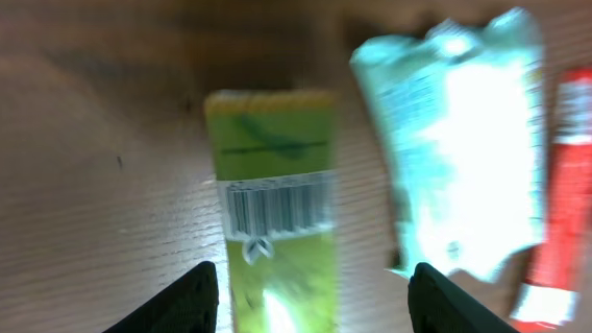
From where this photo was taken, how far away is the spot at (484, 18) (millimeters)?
The spot at (484, 18) sits about 159 millimeters away.

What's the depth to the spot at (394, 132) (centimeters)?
That's 13.9 centimeters.

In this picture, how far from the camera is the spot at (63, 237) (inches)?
Maybe 6.0 inches.

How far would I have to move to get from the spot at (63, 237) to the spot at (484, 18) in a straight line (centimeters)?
Approximately 21.9 centimeters.

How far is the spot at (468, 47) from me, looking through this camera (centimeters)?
About 13.8 centimeters from the camera.

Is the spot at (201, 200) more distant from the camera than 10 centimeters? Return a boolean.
True

